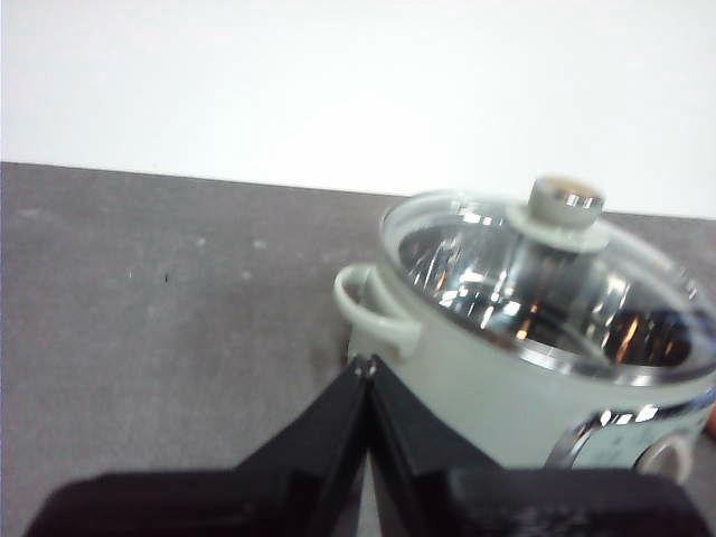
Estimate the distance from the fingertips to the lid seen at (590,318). Around 35.9 cm
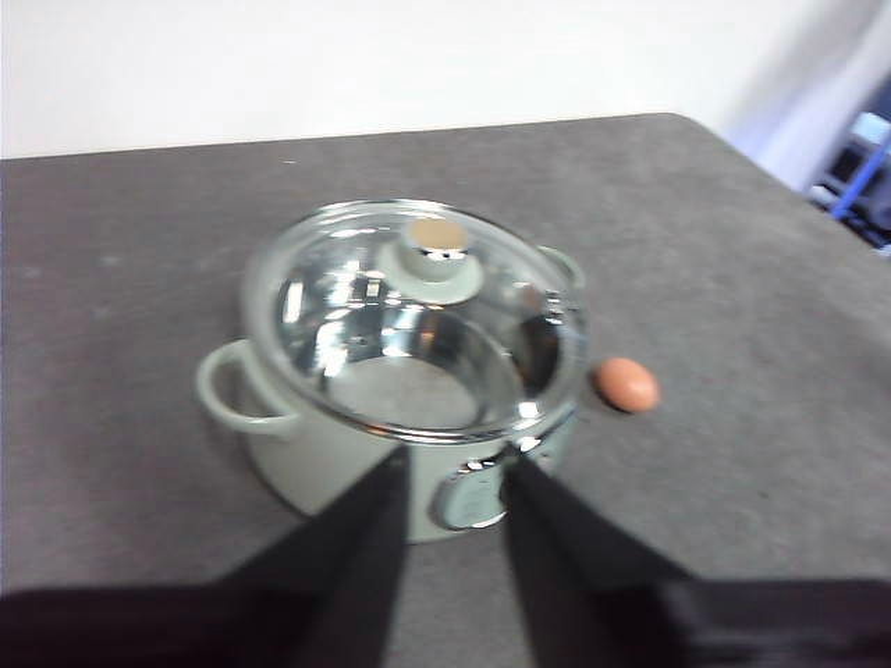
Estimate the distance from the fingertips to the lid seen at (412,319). Around 40.9 cm
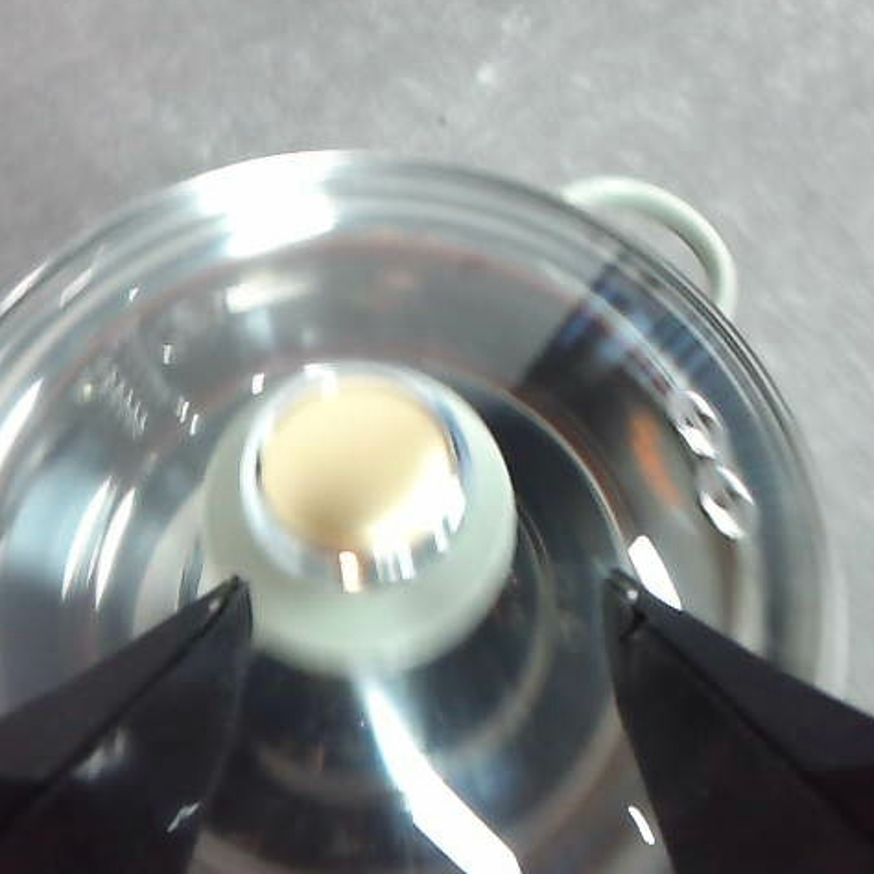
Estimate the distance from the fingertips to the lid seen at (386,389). Around 5.6 cm
